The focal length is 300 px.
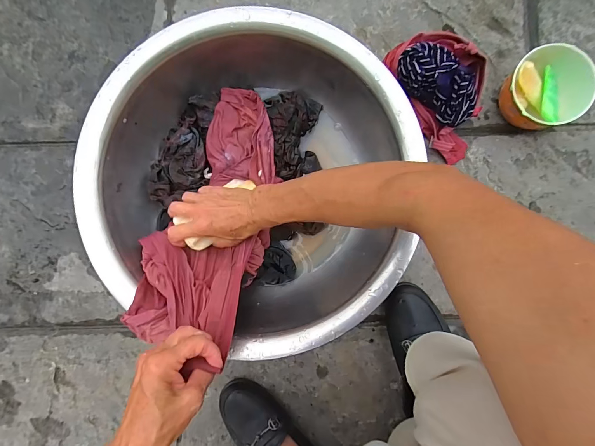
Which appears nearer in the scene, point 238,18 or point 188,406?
point 188,406

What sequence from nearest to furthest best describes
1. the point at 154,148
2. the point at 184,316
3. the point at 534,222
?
the point at 534,222 → the point at 184,316 → the point at 154,148

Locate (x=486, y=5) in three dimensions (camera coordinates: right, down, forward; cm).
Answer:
(31.4, -36.0, 48.9)

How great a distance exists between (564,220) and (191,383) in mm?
611

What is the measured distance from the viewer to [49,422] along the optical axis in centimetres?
48.1

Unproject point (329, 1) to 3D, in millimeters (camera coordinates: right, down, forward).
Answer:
(53, -364, 486)

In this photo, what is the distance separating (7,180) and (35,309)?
0.215 meters

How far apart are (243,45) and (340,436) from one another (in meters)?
0.632

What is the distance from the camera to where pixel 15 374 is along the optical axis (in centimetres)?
48.5

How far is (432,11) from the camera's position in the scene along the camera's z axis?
49.1 centimetres

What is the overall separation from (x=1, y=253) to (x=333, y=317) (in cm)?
55.2

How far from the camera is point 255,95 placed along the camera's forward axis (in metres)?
0.425

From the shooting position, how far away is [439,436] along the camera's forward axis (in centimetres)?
17.1

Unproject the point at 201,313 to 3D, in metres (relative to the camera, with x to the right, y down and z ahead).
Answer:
(-0.115, 0.108, 0.352)

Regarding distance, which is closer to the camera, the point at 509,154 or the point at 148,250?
the point at 148,250

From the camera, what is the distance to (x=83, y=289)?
1.606 feet

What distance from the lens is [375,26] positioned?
488 mm

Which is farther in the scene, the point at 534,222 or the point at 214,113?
the point at 214,113

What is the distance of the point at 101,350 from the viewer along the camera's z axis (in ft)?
1.593

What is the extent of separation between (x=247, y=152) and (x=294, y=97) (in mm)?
115

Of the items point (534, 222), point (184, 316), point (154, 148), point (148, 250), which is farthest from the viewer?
point (154, 148)

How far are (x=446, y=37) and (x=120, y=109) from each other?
0.455 meters

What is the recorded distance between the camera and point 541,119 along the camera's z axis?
17.29 inches
